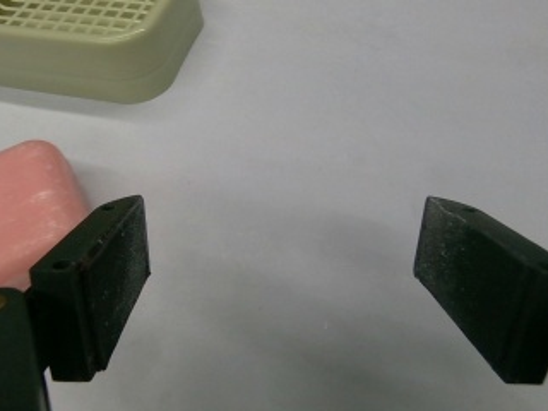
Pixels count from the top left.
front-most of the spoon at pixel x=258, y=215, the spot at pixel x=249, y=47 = no spoon in this image
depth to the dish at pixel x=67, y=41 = 0.157 m
